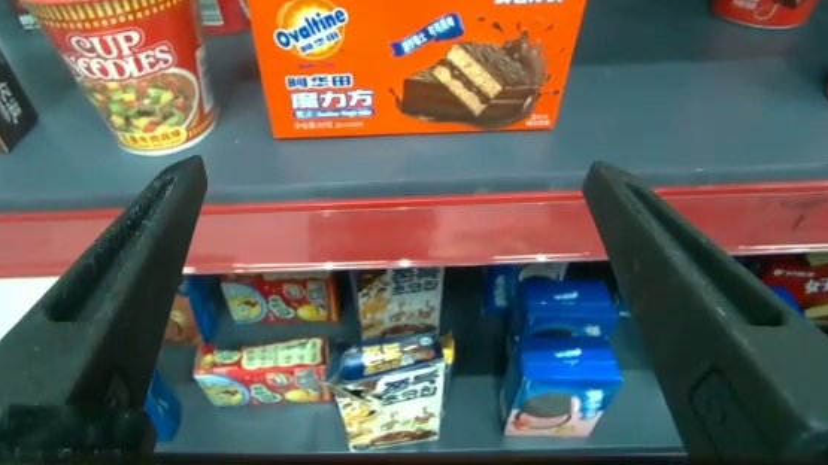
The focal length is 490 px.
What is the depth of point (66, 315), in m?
0.079
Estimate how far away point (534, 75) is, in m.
0.275
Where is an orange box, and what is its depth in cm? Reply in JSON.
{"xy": [414, 35], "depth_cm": 25.9}
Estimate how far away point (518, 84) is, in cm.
27.9
